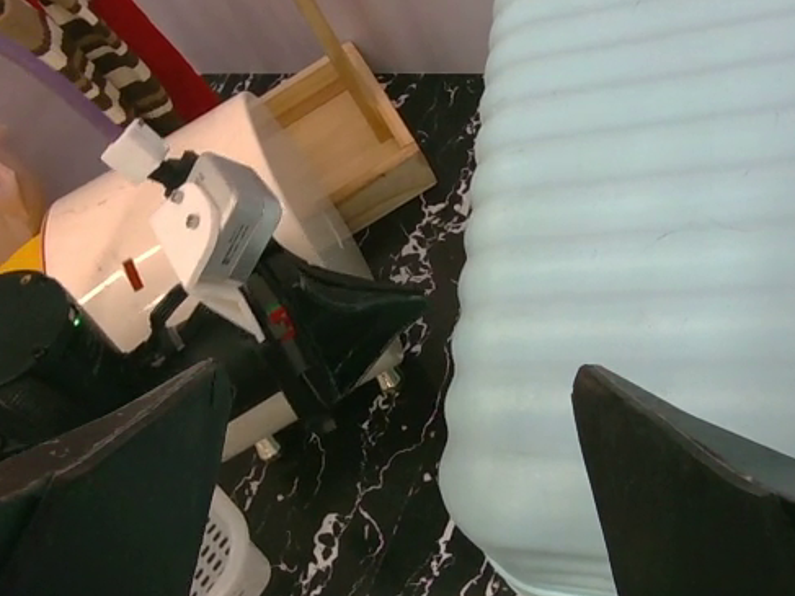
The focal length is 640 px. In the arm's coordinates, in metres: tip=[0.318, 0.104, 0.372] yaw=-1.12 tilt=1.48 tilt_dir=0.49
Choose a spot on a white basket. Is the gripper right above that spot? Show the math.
White basket: pixel (234, 572)
Going straight down, the gripper lands at: (510, 510)
Offset right in the picture ≈ -0.225 m
Offset up in the picture ≈ 0.021 m (measured parallel to the ground, though from here the point appears below the landing spot)
Picture right, in the arm's axes = (cos(yaw), sin(yaw)) = (cos(-1.12), sin(-1.12)) = (0.436, -0.900)
Picture up, in the arm's axes = (-sin(yaw), cos(yaw)) = (0.900, 0.436)
Move = offset right × picture right + offset up × picture up = -0.225 × (0.436, -0.900) + 0.021 × (0.900, 0.436) = (-0.079, 0.212) m
New position = tip + move = (0.318, 0.104) + (-0.079, 0.212) = (0.239, 0.316) m
Distance to move = √((-0.079)² + 0.212²) = 0.226 m
Lined up (within 0.02 m)? 0.226 ≥ 0.02, so no
